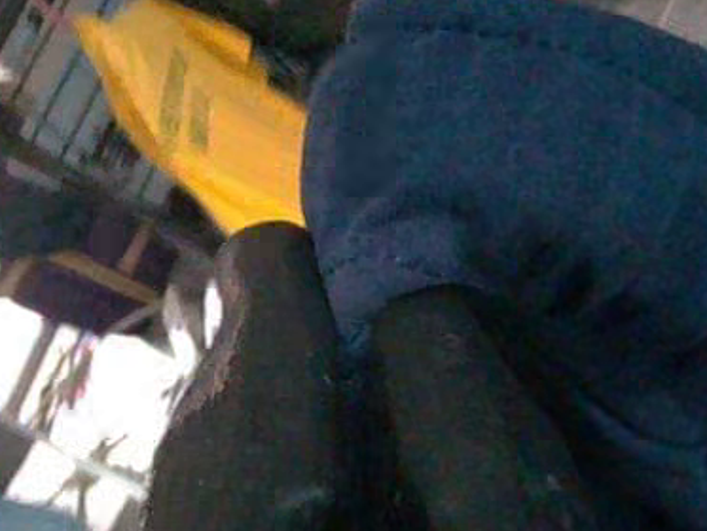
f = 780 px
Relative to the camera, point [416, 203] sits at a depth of 7.8cm.
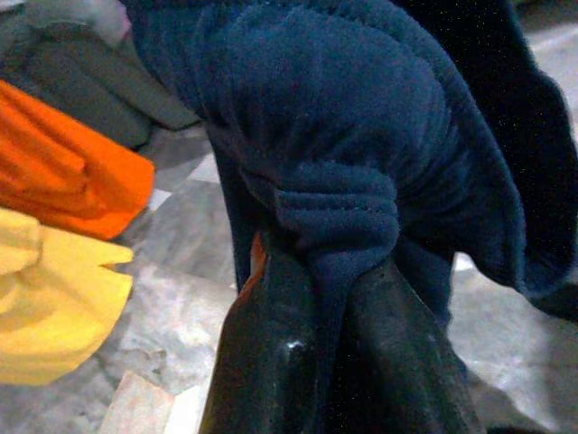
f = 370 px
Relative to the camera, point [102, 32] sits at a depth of 90.9cm.
